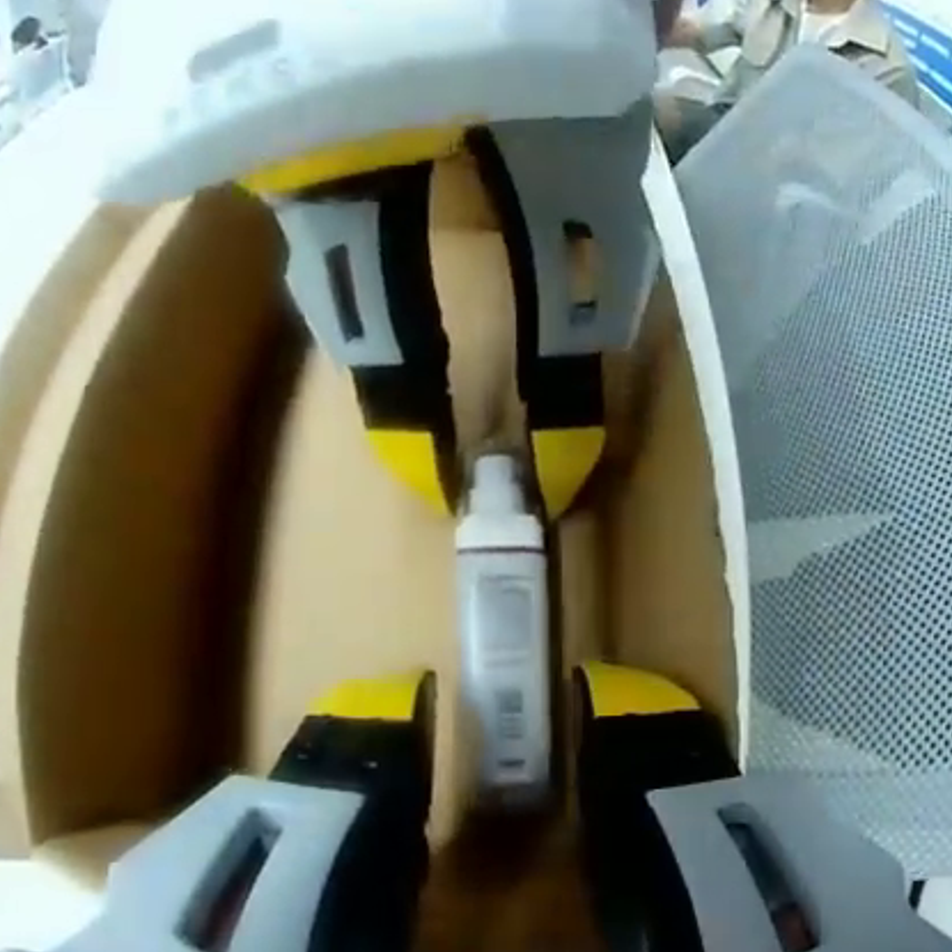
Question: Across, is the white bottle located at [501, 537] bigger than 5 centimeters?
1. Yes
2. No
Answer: 2. No

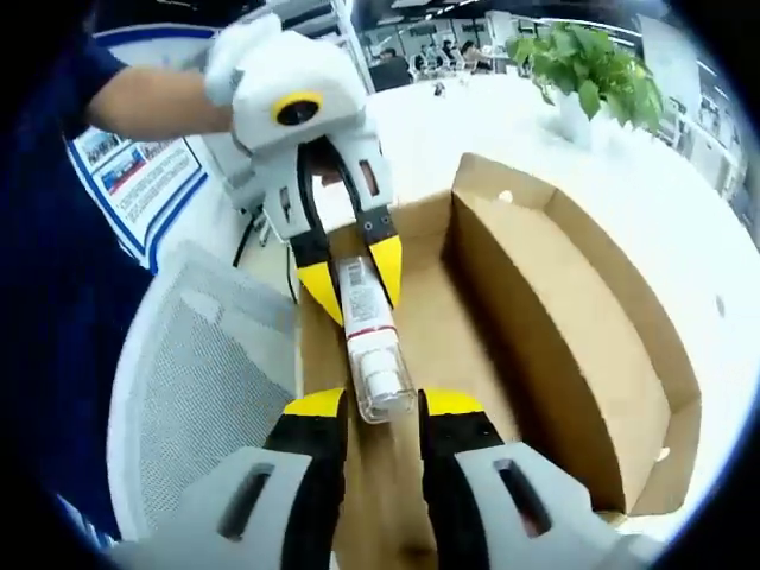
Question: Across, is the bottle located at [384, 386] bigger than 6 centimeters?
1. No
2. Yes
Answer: 1. No

